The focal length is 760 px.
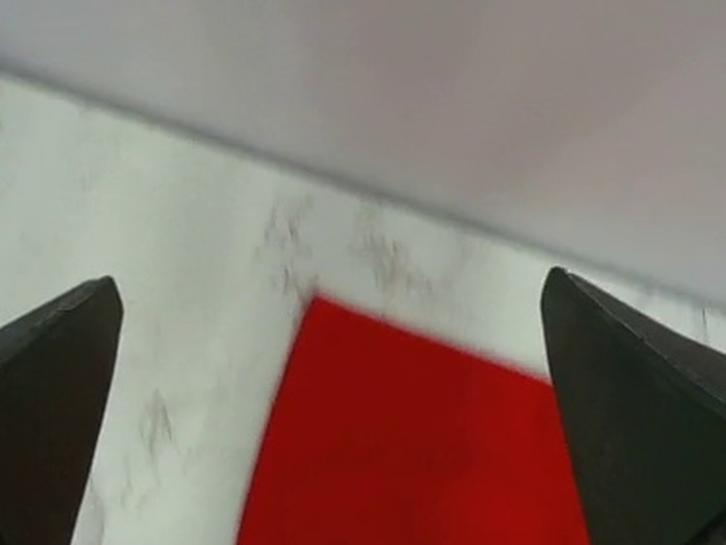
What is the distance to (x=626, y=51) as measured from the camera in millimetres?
218

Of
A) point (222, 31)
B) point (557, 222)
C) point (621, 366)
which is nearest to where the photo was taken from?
point (621, 366)

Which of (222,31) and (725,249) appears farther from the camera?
(725,249)

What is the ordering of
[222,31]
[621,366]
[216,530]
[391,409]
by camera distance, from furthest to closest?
[391,409] → [216,530] → [222,31] → [621,366]

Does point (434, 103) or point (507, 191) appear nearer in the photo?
point (434, 103)

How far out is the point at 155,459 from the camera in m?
0.286

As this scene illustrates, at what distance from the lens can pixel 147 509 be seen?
0.282m

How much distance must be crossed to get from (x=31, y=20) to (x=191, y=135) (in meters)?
0.078

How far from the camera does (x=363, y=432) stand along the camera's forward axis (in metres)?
0.309

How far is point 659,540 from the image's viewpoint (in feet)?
0.331

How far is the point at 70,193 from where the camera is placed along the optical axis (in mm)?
296

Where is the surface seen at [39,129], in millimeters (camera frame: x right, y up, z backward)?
(-131, 58, -297)

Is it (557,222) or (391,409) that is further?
(557,222)

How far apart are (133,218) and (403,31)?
0.137 meters

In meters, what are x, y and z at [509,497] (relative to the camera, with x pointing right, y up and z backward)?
(0.060, -0.092, -0.320)

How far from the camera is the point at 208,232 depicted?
1.016 feet

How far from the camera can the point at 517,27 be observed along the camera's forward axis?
0.218 m

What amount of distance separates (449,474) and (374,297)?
7.8cm

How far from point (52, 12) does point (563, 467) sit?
274 millimetres

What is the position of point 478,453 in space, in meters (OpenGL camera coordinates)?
(0.047, -0.074, -0.320)

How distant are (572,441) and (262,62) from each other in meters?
0.182

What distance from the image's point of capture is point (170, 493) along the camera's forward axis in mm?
286

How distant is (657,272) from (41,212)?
27.9cm
